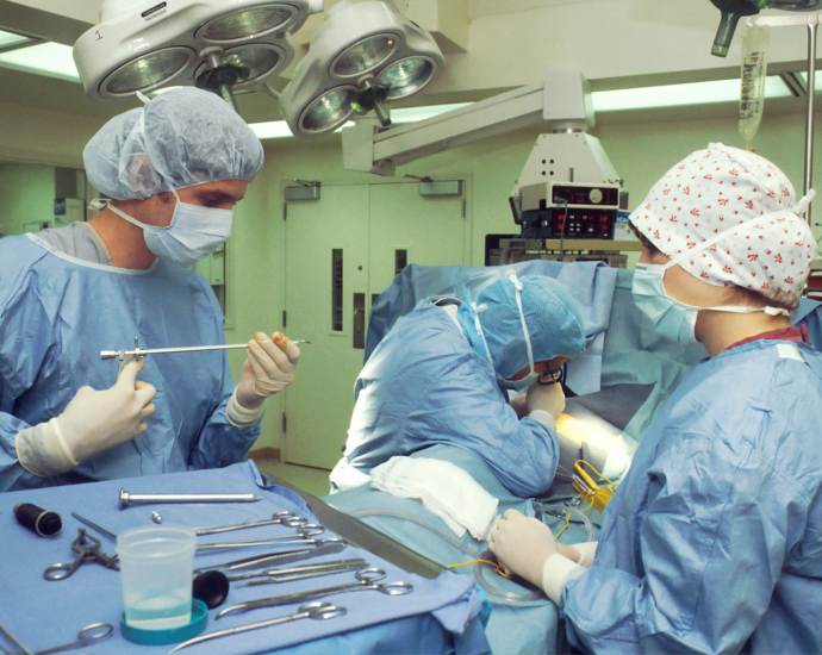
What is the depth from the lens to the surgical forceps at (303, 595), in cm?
70.8
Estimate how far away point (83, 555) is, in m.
0.75
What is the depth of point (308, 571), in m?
0.75
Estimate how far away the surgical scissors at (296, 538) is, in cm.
84.8
